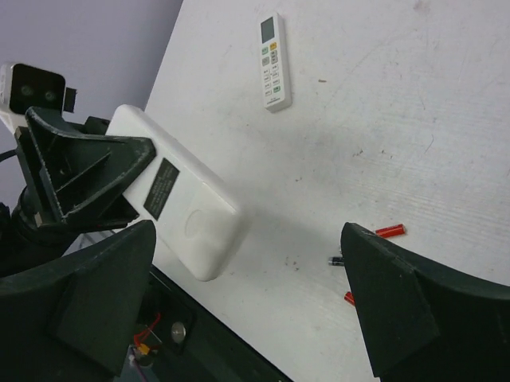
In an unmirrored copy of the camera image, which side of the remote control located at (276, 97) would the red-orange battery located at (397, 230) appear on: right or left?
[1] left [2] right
2

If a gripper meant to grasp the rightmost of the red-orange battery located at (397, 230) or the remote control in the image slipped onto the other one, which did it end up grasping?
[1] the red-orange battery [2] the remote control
2

